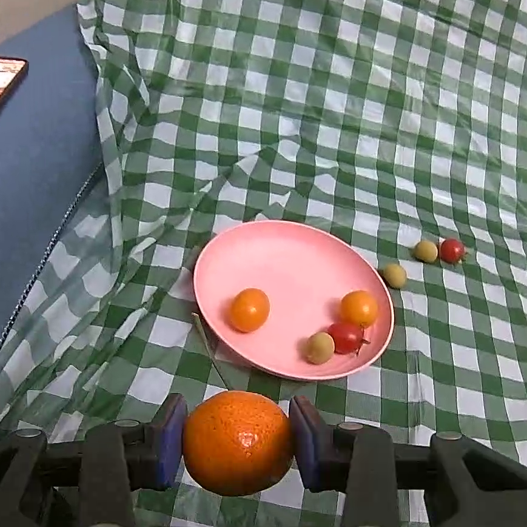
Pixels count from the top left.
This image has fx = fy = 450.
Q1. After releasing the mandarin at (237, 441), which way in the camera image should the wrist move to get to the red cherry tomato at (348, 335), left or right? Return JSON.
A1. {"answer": "right"}

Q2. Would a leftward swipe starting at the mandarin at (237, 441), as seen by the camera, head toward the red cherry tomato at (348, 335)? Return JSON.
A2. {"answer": "no"}

